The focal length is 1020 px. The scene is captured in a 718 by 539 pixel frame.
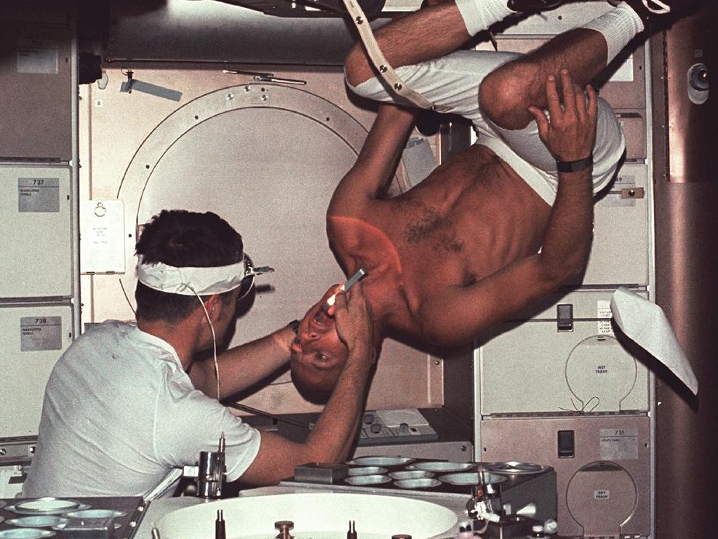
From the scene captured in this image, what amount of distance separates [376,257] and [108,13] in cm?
123

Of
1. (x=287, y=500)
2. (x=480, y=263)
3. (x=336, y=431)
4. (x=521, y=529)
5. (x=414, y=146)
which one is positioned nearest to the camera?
(x=521, y=529)

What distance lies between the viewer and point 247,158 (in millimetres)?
3996

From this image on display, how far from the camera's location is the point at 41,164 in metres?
3.43

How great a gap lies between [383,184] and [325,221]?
16.8 inches

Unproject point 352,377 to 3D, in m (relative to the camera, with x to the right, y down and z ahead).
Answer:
(-0.02, 0.28, 2.68)

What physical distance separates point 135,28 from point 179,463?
166cm

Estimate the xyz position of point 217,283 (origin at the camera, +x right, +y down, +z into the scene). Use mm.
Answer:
(-372, 36, 2689)

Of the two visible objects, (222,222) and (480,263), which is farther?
(480,263)

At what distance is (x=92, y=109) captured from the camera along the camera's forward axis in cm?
390

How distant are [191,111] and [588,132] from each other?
173 centimetres

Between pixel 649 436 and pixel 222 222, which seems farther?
pixel 649 436

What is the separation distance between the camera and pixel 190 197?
13.0 ft

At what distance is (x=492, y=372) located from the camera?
3622 millimetres

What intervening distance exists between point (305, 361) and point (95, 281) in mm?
991

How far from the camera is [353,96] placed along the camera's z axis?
4.11 m

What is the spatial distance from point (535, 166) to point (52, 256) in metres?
1.63

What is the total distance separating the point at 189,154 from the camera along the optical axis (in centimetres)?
394

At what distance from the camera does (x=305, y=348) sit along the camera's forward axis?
3.36 metres

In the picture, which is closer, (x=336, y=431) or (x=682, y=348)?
(x=336, y=431)

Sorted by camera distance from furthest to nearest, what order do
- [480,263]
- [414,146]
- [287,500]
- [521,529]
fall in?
1. [414,146]
2. [480,263]
3. [287,500]
4. [521,529]

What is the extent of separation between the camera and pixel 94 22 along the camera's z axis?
12.4 feet

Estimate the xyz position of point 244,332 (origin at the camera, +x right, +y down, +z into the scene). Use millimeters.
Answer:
(-448, 248, 4008)
